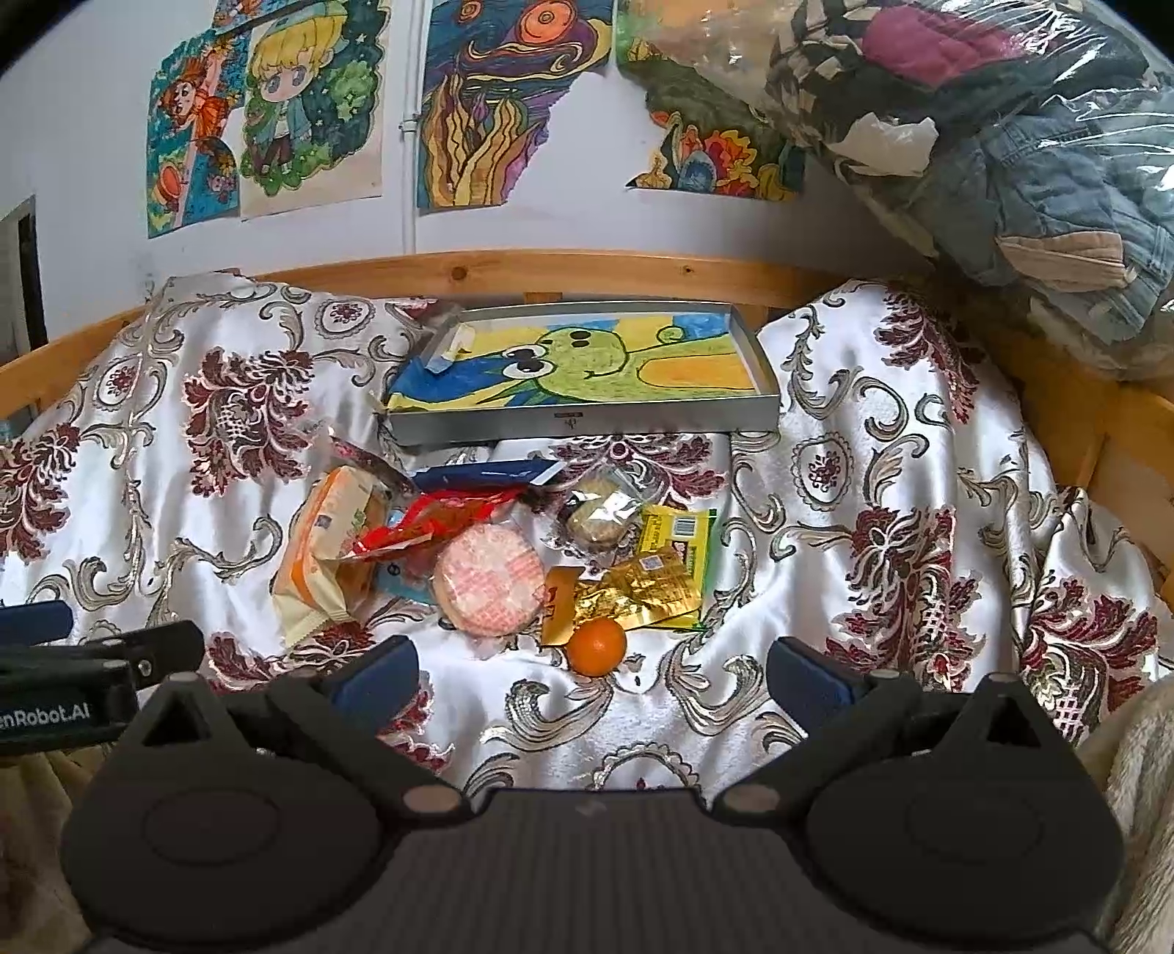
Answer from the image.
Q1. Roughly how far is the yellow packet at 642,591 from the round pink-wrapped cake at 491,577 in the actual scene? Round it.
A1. 0.10 m

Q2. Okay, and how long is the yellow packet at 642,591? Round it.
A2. 0.08 m

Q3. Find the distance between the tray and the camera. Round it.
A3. 0.57 m

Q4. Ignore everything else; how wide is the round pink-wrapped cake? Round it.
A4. 0.07 m

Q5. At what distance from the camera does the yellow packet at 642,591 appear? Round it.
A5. 0.35 m

